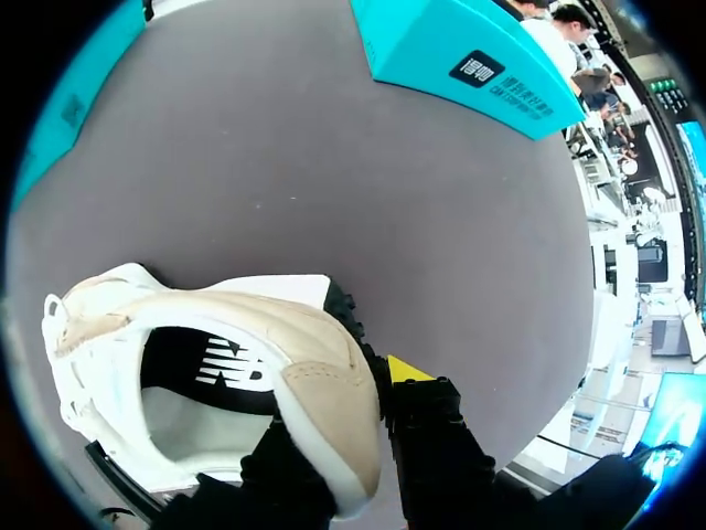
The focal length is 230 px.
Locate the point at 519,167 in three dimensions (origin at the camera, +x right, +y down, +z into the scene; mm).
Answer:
(240, -167, 288)

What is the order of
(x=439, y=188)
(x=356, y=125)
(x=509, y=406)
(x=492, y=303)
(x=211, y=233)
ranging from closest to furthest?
(x=211, y=233), (x=356, y=125), (x=439, y=188), (x=492, y=303), (x=509, y=406)

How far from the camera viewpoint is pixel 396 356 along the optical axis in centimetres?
20.0

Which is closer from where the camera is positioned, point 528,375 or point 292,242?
point 292,242

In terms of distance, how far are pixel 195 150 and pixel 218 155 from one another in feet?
0.08

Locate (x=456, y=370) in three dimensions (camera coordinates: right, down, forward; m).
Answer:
(0.095, 0.108, 0.225)

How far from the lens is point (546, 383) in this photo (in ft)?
1.04

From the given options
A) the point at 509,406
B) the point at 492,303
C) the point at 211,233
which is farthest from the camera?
the point at 509,406

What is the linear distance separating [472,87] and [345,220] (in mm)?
244

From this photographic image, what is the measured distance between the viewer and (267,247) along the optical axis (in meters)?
0.16

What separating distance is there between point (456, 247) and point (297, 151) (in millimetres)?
177

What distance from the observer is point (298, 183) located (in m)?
0.17

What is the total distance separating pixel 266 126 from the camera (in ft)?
0.53

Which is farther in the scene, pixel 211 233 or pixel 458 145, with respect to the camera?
pixel 458 145

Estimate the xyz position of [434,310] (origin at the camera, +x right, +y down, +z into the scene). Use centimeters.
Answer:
(6.2, 3.8, 21.5)

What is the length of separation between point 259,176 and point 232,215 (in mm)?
39

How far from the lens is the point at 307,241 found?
0.571 feet

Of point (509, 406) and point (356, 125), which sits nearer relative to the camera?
point (356, 125)

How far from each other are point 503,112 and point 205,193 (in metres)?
0.40

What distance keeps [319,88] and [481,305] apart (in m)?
0.29

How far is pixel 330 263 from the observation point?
0.18m

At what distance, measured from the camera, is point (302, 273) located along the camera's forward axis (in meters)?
0.17

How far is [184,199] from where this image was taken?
0.14 meters
